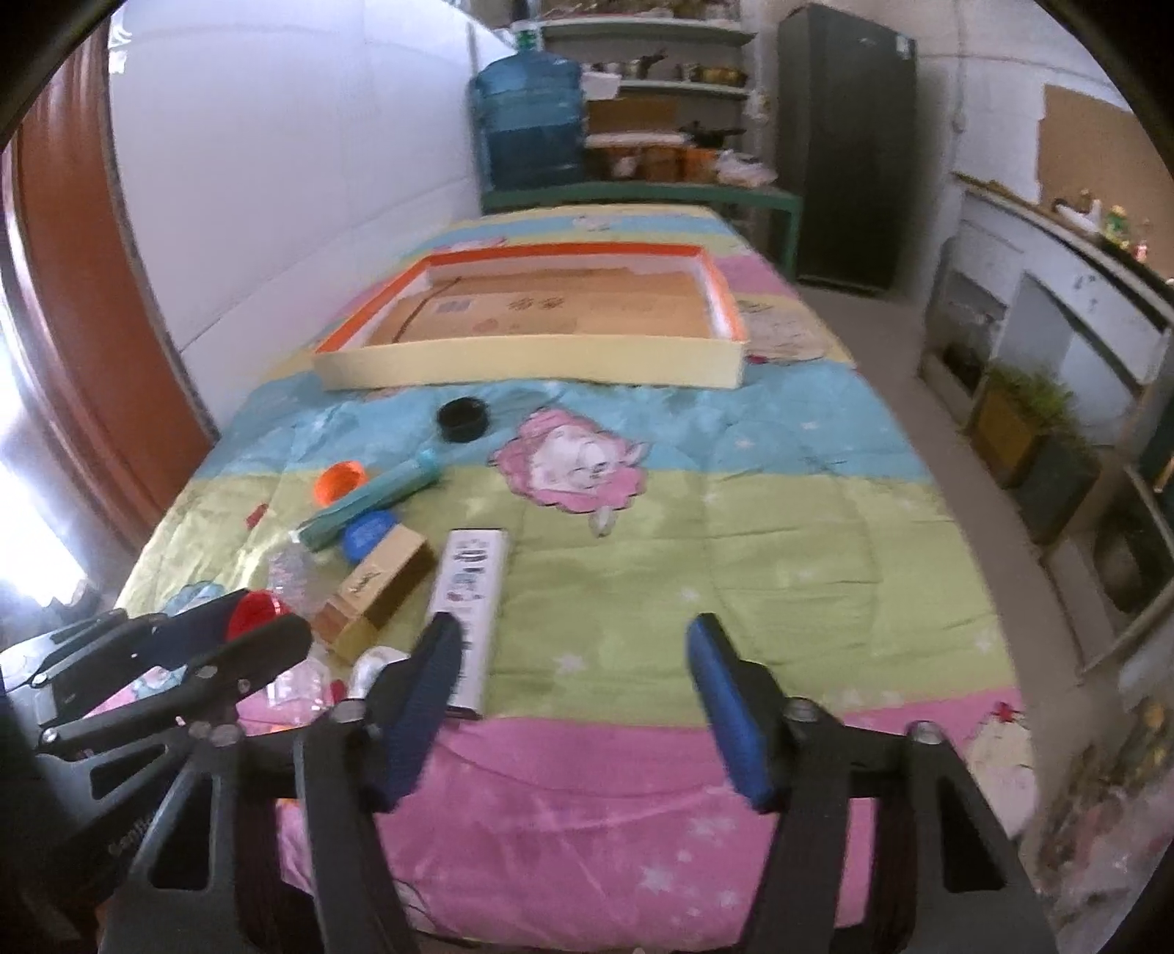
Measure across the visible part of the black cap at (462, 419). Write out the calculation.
Physical size ≈ 2.8 cm
Edges: (439, 428), (487, 411)
Size in the image = sqrt((487 - 439)^2 + (428 - 411)^2) = 51 px
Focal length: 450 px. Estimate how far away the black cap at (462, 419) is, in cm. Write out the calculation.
Distance = focal length * physical size / size in the image = 450 * 2.8 / 51 = 24.7 cm
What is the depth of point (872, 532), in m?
0.185
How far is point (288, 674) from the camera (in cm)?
13.9
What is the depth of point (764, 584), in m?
0.172
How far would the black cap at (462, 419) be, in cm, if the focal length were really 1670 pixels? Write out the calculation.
Distance = focal length * physical size / size in the image = 1670 * 2.8 / 51 = 91.7 cm
